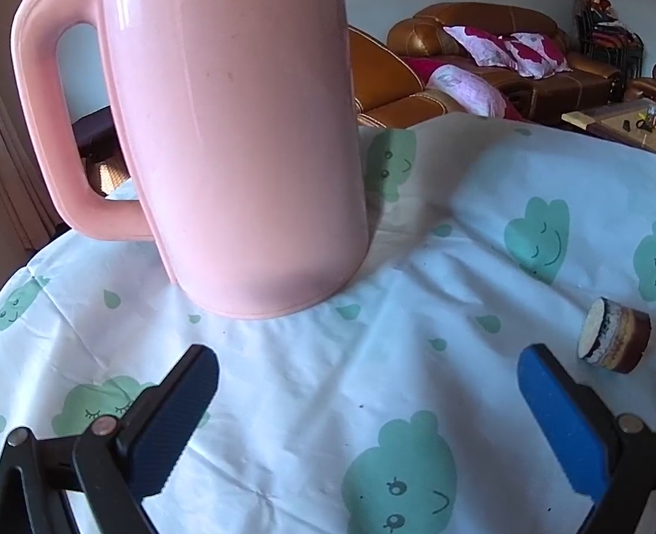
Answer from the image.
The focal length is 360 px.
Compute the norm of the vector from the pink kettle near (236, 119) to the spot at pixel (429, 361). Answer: 13.7 centimeters
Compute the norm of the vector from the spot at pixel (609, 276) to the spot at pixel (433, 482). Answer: 17.2 centimeters
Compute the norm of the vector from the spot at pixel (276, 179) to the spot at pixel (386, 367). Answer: 10.1 centimeters
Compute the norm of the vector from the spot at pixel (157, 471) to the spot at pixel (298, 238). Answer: 13.3 centimeters
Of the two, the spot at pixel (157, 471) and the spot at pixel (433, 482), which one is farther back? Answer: the spot at pixel (433, 482)
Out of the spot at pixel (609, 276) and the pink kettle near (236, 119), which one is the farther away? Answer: the spot at pixel (609, 276)
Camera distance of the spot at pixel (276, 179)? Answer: 16.2 centimeters
